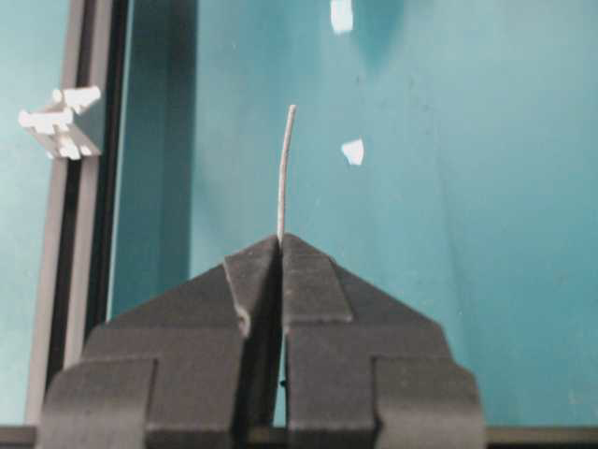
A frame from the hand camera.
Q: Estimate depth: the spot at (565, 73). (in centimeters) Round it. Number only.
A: 27
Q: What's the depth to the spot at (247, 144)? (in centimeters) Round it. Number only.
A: 27
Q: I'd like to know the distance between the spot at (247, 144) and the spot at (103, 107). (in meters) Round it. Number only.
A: 0.06
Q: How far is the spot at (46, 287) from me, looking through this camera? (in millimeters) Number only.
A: 223
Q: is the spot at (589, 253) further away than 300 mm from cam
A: no
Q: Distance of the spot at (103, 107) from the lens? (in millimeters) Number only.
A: 241
